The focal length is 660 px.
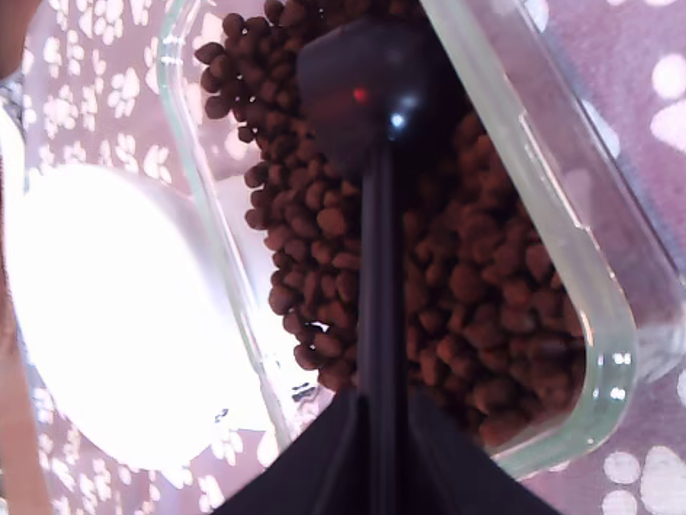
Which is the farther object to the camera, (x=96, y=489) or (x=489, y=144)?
(x=96, y=489)

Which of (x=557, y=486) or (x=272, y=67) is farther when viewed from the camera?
(x=272, y=67)

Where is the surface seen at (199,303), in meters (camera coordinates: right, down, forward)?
(-0.052, 0.017, 0.243)

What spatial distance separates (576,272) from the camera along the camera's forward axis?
0.121m

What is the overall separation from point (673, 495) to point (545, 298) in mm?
81

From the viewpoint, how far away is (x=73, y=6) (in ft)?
1.586

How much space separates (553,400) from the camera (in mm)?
135

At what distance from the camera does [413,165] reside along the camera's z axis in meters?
0.174

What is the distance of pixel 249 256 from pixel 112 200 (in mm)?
71

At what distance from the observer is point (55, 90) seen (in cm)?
52.5

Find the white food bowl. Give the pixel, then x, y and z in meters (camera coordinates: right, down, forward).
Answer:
(115, 313), at (-0.096, 0.024, 0.283)

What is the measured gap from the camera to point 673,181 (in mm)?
167

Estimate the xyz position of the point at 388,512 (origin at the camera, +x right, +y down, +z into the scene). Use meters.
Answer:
(0.007, 0.041, 0.104)

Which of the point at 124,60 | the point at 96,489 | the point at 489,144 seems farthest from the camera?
the point at 96,489

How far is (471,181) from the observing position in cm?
16.7

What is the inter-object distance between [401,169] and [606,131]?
0.060 m

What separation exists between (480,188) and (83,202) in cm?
17.7

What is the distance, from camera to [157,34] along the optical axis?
38.7 centimetres
